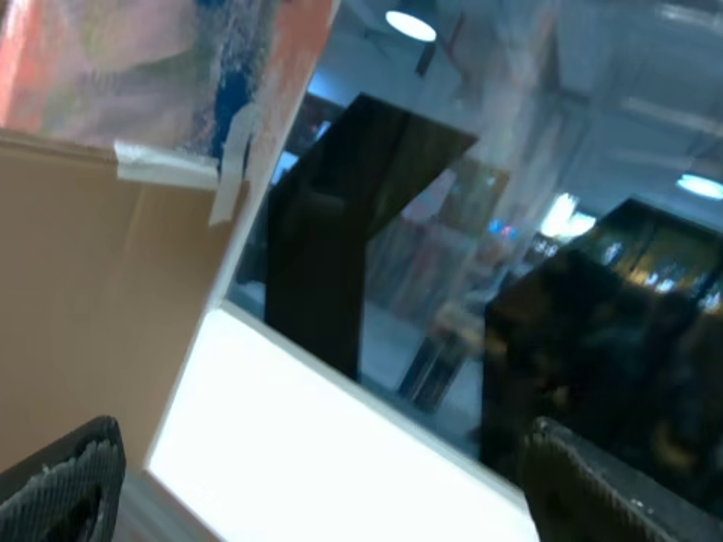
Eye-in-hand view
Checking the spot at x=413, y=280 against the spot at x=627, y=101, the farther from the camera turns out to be the spot at x=413, y=280.
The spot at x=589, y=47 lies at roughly 66.4cm from the camera.
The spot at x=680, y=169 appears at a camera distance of 63.5cm.
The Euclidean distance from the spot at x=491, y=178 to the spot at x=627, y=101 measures 18.7cm.
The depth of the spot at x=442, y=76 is 73.9cm.
